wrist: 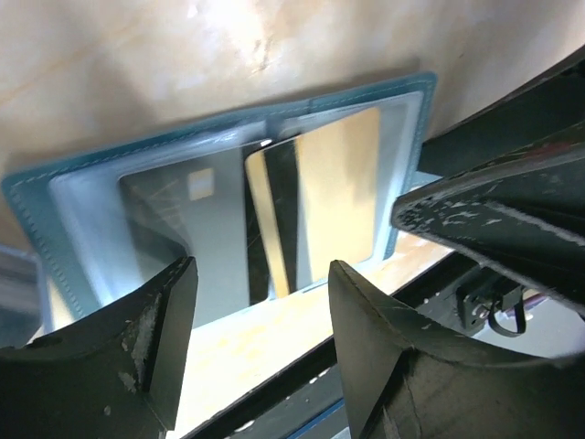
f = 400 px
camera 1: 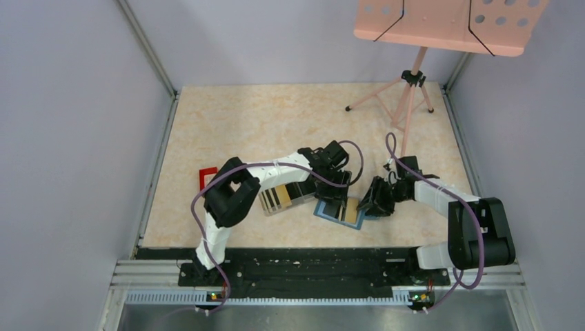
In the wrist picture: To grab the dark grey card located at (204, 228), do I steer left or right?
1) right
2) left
2)
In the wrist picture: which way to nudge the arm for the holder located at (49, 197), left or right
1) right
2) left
2)
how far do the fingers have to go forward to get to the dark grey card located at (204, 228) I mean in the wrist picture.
1.4 centimeters
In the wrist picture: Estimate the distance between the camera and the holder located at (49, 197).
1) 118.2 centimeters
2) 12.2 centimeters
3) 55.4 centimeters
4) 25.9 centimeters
2)
